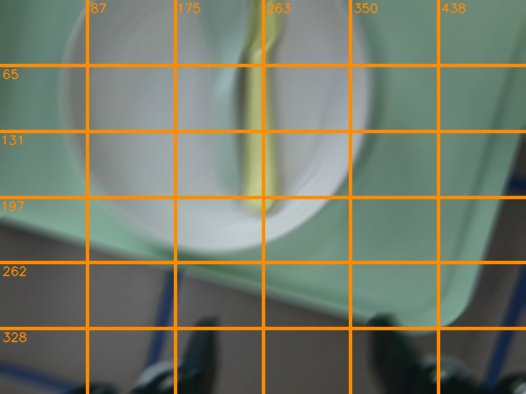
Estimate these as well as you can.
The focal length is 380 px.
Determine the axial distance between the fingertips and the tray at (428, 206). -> Along the tool axis, the tray at (428, 206) sits beyond the tool tip by 11 centimetres.
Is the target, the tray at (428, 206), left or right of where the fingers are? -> Compared with the jaws, the tray at (428, 206) is off to the right.
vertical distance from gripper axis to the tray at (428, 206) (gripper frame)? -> In the gripper's frame, the tray at (428, 206) sits relative to its pointing line, up or down, at 4 centimetres up.
